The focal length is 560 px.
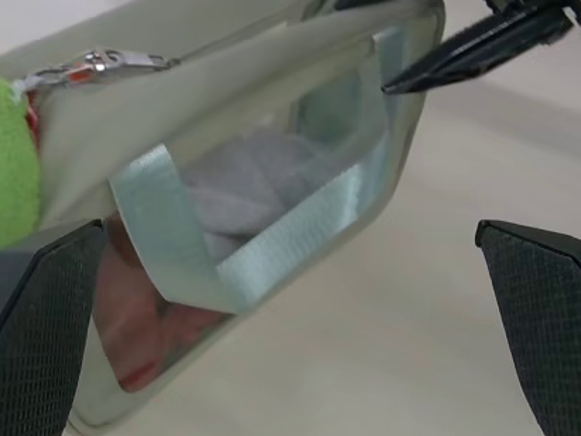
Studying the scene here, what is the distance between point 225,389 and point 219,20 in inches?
6.78

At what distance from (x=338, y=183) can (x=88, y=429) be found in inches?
6.53

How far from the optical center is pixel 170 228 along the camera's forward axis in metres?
0.191

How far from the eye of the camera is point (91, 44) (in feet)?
0.682

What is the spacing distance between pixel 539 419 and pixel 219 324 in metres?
0.217

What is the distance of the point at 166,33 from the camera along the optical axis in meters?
0.223

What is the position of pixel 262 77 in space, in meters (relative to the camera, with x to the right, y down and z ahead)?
(-0.010, -0.051, 0.201)

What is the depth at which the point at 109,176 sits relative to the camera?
0.550 feet

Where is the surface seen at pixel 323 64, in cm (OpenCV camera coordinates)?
(1.3, -6.0, 22.0)

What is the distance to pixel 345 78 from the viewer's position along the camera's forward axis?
0.261 meters

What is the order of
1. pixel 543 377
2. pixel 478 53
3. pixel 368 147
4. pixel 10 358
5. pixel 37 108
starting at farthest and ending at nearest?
pixel 368 147, pixel 478 53, pixel 37 108, pixel 543 377, pixel 10 358

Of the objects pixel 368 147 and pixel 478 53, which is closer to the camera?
pixel 478 53

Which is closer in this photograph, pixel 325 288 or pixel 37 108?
pixel 37 108

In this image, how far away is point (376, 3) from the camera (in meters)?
0.243

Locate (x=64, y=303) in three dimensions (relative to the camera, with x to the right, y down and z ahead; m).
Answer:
(-0.034, 0.013, 0.081)

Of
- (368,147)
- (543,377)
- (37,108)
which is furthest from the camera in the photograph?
(368,147)

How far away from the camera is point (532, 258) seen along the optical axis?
90 millimetres

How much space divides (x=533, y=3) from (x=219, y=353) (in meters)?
0.211

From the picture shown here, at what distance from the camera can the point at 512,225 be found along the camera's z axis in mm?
102

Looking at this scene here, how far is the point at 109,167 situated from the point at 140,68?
0.048 metres

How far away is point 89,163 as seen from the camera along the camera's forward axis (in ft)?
0.551

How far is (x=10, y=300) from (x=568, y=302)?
73 mm
